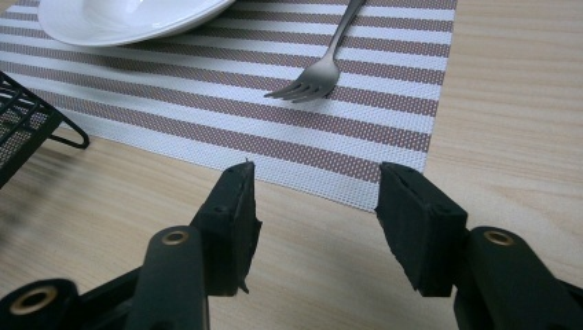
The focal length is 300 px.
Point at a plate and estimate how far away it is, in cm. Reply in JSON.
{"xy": [124, 17], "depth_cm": 25.6}
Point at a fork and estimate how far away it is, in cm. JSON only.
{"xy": [319, 73], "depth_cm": 18.3}
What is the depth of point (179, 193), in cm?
16.1
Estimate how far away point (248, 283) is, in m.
0.130
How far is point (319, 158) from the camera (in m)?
0.155
